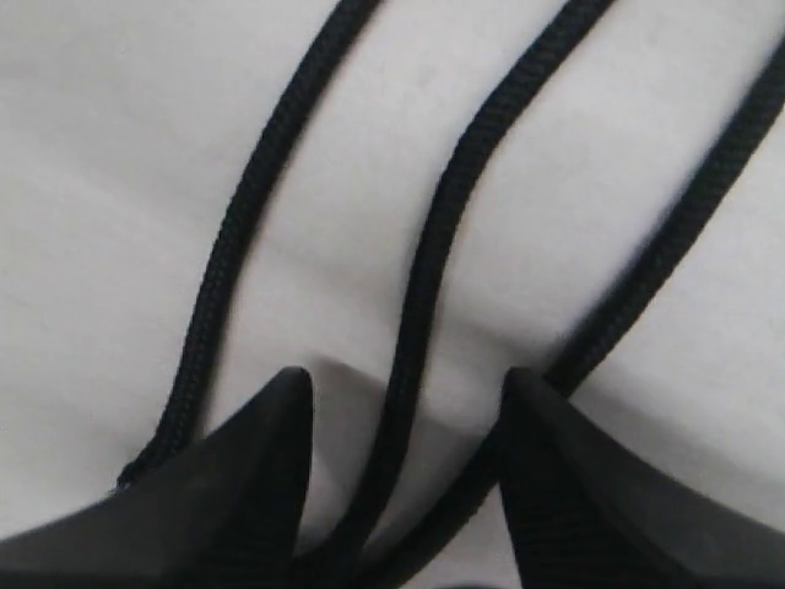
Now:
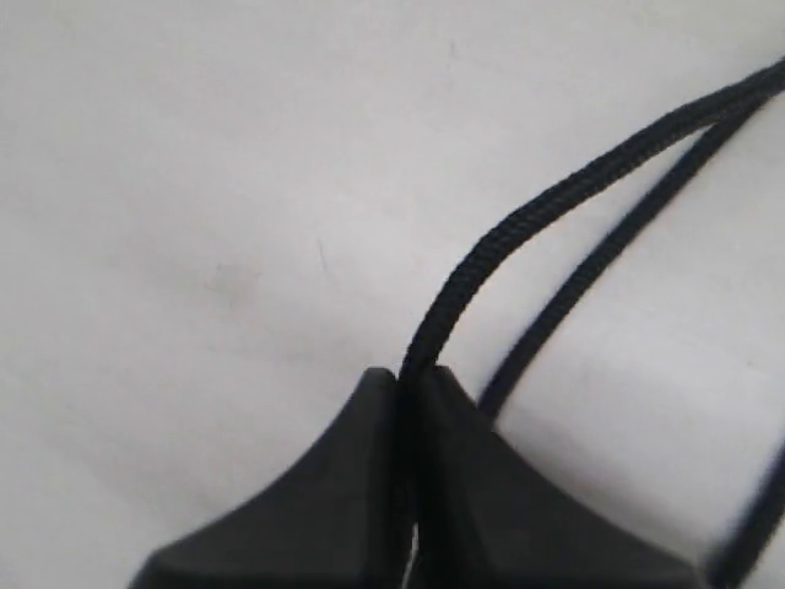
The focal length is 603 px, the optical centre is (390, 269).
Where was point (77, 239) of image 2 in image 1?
out of view
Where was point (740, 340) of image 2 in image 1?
[647, 23]
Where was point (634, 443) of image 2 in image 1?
[494, 181]
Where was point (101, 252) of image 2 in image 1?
out of view
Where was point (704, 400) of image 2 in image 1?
[590, 115]
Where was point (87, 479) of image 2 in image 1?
out of view
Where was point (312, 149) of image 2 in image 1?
out of view
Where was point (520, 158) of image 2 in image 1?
out of view
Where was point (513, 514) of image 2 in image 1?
on the gripper
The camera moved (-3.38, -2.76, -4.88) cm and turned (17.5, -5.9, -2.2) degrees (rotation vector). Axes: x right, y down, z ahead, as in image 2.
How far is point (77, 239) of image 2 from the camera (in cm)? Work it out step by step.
Same point in image 1: out of view, so can't triangulate
Depth ≈ 22.5 cm
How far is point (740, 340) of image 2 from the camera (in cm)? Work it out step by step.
Same point in image 1: (647, 23)
Lens distortion: small
Without the rotation = (647, 23) rotated by (-17.5, 5.9, 2.2) degrees = (708, 224)
Parallax in y = 224 − 340 = -116 px
Pixels from centre = 224 − 269 = -45 px
Depth = (focal length × move down − pixels from centre × move ahead) / parallax = (603 × (-2.76) − (-45) × (-4.88)) / (-116) = (-1664.28 − 219.6) / (-116) = -1883.88 / (-116) = 16.2 cm
